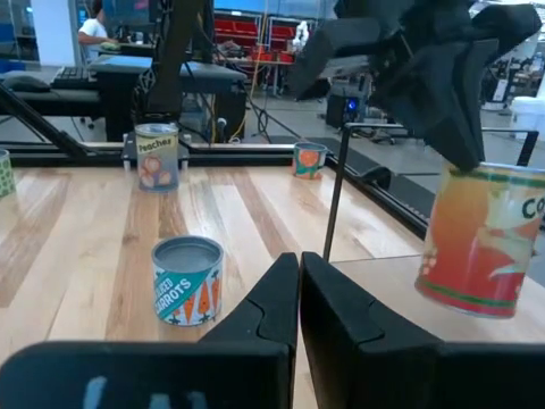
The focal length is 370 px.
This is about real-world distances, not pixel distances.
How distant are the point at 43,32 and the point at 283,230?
4788mm

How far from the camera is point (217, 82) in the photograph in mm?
1093

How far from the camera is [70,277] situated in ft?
1.198

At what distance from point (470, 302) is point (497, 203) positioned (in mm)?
69

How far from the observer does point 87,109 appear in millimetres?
1007

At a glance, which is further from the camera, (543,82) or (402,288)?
(543,82)

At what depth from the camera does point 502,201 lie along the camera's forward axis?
0.771ft

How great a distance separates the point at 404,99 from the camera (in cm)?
24.7

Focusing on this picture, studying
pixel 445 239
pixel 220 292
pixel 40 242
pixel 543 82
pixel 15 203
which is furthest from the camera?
pixel 543 82

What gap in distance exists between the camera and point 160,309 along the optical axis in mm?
321

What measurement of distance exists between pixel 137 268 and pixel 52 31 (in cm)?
478.6

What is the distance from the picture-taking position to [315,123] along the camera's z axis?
4676 millimetres

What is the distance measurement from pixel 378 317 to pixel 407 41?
0.668 feet

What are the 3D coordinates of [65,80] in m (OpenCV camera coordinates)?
(-0.579, -0.347, 1.019)

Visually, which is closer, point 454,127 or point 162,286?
point 454,127

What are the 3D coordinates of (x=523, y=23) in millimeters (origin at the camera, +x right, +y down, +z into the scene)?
(169, -122, 253)

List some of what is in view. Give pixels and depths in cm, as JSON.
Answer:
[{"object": "orange-labelled can", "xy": [476, 238], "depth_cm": 24.5}]

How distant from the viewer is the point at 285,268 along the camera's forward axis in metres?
0.092
